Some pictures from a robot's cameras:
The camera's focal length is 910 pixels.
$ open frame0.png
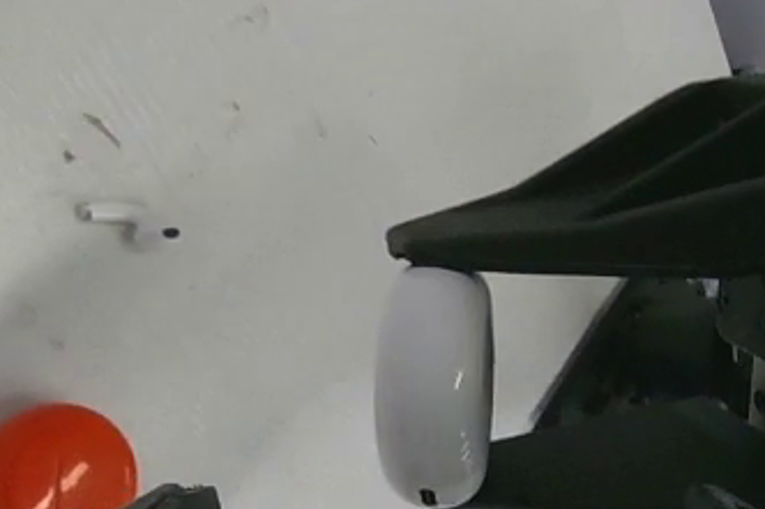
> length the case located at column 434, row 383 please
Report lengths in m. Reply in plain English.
The span of the case located at column 434, row 383 along its longest direction is 0.045 metres.
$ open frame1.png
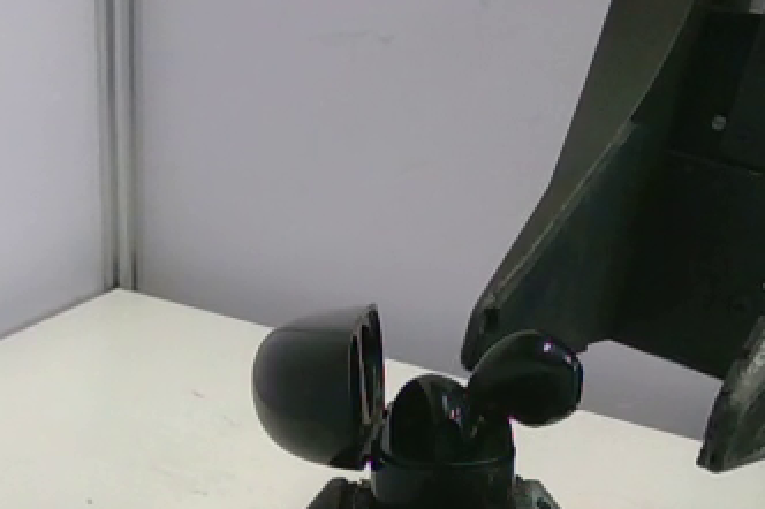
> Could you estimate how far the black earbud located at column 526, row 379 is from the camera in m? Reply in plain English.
The depth of the black earbud located at column 526, row 379 is 0.140 metres.
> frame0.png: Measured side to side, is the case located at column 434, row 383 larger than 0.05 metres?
No.
